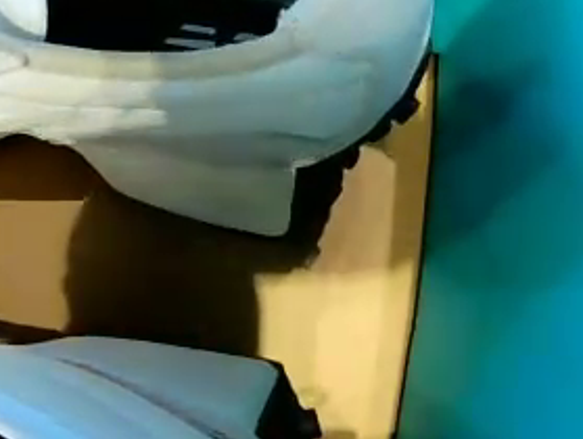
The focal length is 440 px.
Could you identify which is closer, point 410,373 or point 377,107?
point 377,107

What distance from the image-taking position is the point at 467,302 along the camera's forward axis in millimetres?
147

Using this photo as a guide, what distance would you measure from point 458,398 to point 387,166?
0.342 ft

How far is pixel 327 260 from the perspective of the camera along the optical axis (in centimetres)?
18.1

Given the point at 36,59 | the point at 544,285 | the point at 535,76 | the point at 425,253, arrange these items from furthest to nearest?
the point at 425,253
the point at 535,76
the point at 544,285
the point at 36,59

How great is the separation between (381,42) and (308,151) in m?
0.045

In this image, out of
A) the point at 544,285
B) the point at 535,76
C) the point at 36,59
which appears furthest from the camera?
the point at 535,76

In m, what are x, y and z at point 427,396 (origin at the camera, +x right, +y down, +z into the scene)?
(0.053, 0.067, 0.155)

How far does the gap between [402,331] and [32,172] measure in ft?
0.570

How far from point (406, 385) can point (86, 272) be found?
0.141 m

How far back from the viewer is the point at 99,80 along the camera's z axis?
0.088 metres

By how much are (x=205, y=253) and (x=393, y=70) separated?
0.104 m

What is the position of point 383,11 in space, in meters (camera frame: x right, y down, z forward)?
(0.017, -0.043, 0.081)

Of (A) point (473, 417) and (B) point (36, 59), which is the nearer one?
(B) point (36, 59)

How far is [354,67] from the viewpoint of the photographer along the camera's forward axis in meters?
0.093

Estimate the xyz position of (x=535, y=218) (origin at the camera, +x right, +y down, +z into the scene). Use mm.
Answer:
(73, -4, 119)

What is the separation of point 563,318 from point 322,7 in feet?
0.307

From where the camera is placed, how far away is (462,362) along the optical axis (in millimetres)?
139

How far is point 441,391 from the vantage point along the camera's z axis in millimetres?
146

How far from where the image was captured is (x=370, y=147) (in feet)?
0.639

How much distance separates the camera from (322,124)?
11.2cm

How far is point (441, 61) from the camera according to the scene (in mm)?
208

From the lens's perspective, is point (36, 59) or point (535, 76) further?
point (535, 76)
